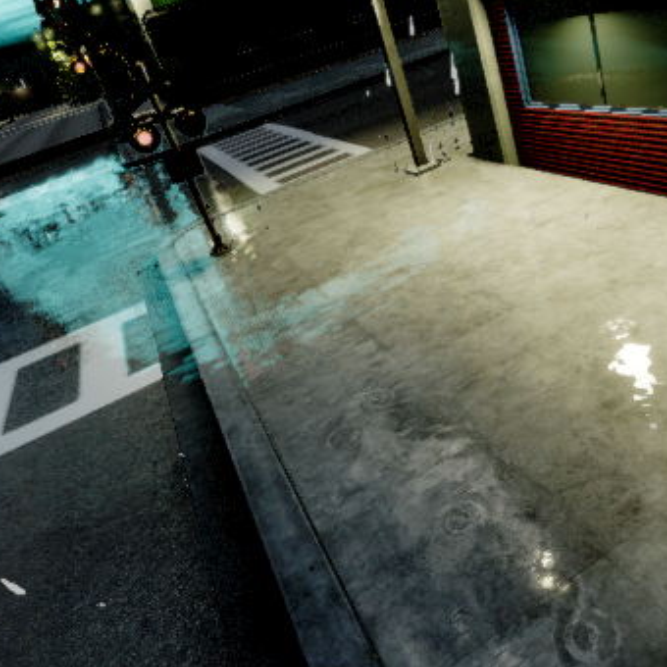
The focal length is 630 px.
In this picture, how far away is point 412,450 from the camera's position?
4615 mm

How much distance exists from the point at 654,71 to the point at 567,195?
1.80 m

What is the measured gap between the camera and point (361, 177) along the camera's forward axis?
1135 cm

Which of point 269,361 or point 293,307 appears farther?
point 293,307

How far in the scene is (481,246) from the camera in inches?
281

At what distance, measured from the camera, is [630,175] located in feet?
23.6

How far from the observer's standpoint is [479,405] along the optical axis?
4.76 m

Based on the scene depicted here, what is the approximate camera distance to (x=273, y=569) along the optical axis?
13.6 ft

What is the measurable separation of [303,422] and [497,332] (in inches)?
72.9

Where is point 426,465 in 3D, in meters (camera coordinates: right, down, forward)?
(0.67, 0.89, 4.43)

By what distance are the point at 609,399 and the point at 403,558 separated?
1795 mm

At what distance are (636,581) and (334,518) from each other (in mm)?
1906

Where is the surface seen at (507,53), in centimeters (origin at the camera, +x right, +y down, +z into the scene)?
(248, -399, 831)

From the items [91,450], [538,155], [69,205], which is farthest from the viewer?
[69,205]

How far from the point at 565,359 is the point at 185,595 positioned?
126 inches

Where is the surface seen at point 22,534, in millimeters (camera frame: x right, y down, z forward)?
(-2583, 1654, 5949)

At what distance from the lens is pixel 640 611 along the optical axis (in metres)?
3.05

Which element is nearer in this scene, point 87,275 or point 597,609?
point 597,609

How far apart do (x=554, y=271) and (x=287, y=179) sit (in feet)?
30.2

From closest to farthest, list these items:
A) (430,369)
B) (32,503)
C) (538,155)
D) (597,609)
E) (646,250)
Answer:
(597,609) → (430,369) → (646,250) → (32,503) → (538,155)

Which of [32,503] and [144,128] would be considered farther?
[144,128]

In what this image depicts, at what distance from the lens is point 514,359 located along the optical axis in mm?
5075

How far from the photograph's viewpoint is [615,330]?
4.92 metres
